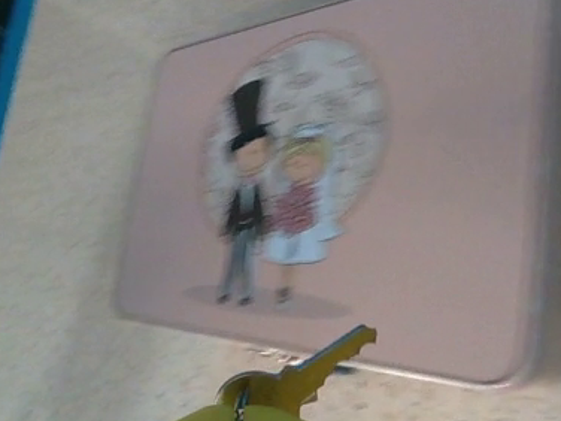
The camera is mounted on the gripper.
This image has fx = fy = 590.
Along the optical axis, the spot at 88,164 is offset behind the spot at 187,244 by 0.24 m.
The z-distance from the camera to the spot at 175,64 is 0.37 m.
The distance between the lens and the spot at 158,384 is 0.43 m.
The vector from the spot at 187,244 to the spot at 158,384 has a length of 0.16 m.
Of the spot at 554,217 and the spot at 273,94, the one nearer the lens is the spot at 554,217.
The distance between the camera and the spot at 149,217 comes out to 0.35 m.
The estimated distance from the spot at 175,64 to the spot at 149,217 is 0.10 m.
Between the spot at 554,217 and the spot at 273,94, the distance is 0.15 m.
